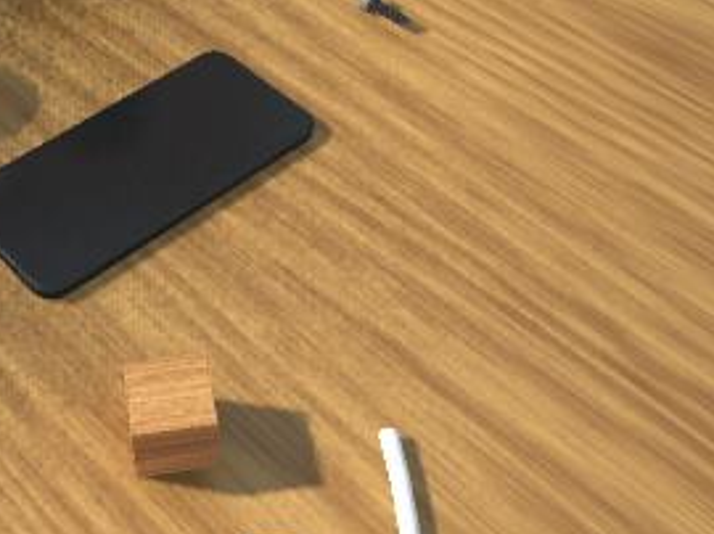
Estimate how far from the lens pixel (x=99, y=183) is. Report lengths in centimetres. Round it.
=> ~46 centimeters
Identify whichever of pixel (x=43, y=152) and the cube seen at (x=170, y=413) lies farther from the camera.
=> Pixel (x=43, y=152)
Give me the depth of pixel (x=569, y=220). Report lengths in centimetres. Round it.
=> ~48 centimeters
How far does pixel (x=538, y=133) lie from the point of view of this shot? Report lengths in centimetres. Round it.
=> ~52 centimeters
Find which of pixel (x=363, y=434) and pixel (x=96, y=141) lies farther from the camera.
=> Pixel (x=96, y=141)
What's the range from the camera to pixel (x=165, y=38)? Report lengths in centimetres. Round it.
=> ~54 centimeters
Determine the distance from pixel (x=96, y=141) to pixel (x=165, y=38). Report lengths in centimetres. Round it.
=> ~9 centimeters
